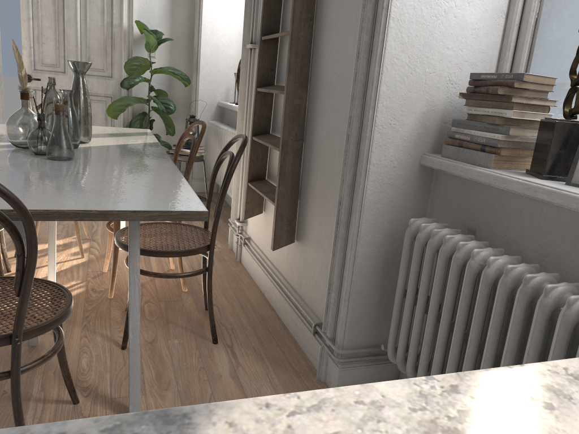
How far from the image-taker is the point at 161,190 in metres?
1.60

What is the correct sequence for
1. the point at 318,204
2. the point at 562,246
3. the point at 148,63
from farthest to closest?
the point at 148,63 → the point at 318,204 → the point at 562,246

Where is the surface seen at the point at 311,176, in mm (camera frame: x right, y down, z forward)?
(99, -198, 2216)

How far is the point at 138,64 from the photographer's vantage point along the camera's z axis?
193 inches

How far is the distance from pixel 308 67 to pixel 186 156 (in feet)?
6.90

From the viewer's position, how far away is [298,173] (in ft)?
7.58

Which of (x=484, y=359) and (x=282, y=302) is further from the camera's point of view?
(x=282, y=302)

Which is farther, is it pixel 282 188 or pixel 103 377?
pixel 282 188

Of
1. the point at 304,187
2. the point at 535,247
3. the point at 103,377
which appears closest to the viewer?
the point at 535,247

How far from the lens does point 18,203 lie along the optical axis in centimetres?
113

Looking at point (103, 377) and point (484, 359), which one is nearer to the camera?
point (484, 359)

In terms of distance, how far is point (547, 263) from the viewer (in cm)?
136

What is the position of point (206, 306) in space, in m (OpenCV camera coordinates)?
(-0.42, 0.43, 2.54)

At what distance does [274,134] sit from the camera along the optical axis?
8.90ft

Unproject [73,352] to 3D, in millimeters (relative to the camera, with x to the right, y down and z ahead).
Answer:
(-888, 542, 2064)

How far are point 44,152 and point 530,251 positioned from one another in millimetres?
1798

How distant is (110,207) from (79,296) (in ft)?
4.73

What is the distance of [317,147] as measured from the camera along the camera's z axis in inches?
84.9

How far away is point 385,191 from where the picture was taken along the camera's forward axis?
1.78m

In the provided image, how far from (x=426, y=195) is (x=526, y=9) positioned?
2.32 ft

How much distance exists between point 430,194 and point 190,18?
4.14 meters

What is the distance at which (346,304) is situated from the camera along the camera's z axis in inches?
73.7

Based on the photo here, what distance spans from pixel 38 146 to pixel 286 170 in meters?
1.03
